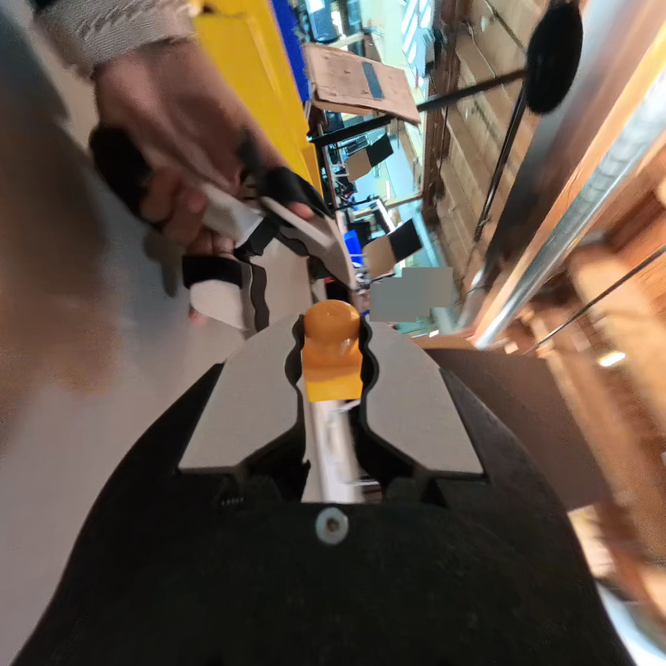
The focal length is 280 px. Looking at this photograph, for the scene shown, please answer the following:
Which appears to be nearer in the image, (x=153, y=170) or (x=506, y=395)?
(x=153, y=170)

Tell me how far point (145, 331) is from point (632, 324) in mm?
4007

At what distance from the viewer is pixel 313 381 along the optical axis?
14.7 centimetres

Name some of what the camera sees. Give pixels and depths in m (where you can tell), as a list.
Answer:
- blue bin (288, 47)
- cardboard sheet (360, 83): 1.050 m

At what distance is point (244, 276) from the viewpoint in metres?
0.22

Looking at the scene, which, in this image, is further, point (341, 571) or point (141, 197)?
point (141, 197)

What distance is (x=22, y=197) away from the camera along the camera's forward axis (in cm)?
13.9

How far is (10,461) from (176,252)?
177 millimetres

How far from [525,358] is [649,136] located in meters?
2.26

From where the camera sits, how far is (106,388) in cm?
15.9

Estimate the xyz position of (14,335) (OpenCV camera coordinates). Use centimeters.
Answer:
(-14.2, 0.1, 12.5)

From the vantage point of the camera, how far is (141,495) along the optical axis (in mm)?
58

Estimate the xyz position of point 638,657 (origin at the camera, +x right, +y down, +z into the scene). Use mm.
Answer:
(3518, 3729, 3214)

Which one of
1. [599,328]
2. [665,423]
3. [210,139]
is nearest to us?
[210,139]

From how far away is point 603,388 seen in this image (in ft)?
11.67

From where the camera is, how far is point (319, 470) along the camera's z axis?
0.46m

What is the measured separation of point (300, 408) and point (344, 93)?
4.190 ft

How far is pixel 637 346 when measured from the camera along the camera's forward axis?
2685mm
